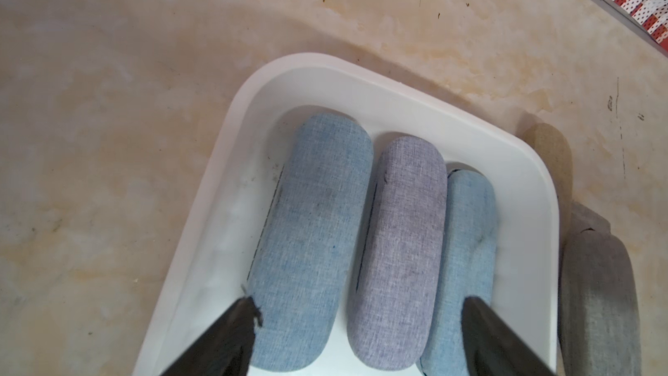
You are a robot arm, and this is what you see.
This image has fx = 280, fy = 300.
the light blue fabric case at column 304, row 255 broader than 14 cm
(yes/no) no
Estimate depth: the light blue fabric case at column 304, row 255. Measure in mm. 175 mm
